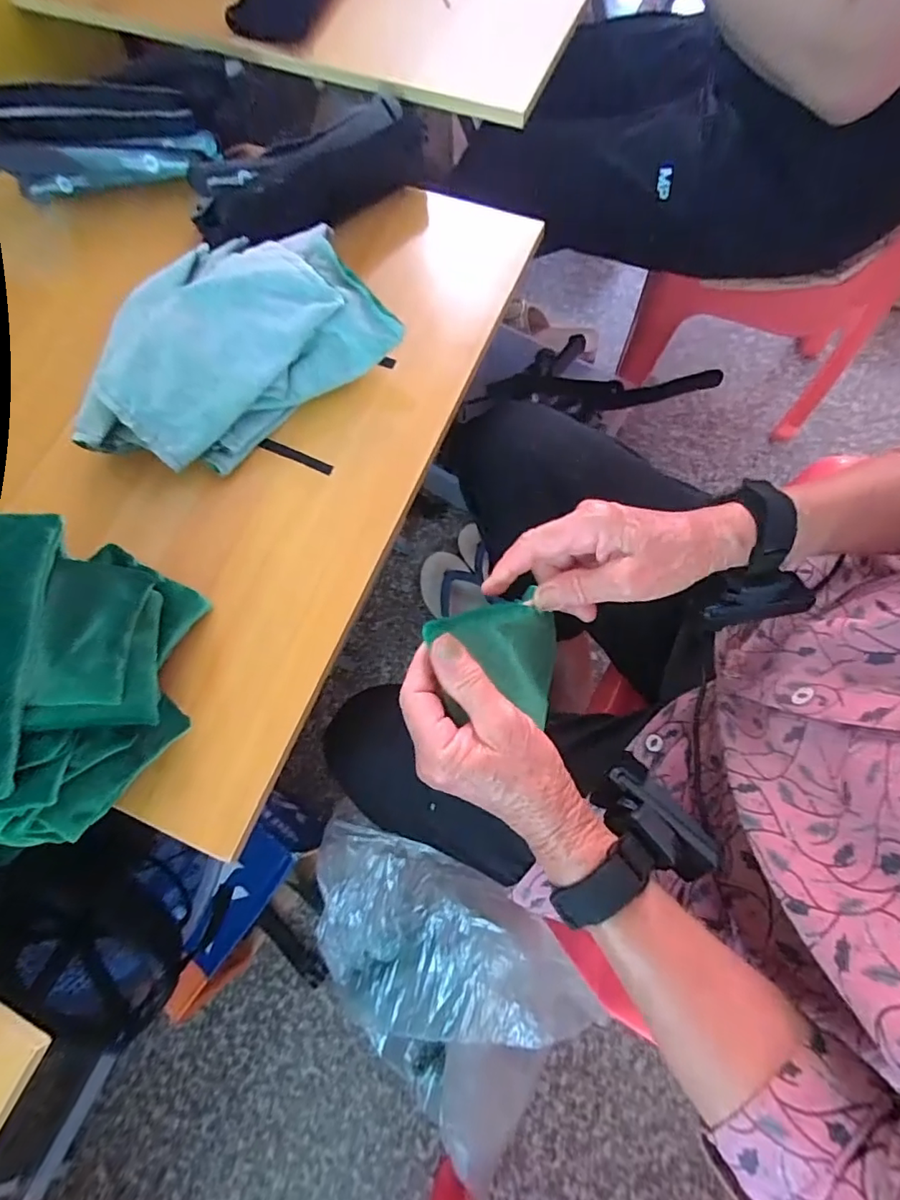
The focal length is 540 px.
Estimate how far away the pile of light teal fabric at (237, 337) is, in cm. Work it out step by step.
Edges: (73, 443), (335, 250)
Real span ≈ 25.4 cm
Apparent span = √((335 - 73)² + (443 - 250)²) = 325 px
Distance = focal length × real span / apparent span = 540 × 25.4 / 325 = 42.2 cm
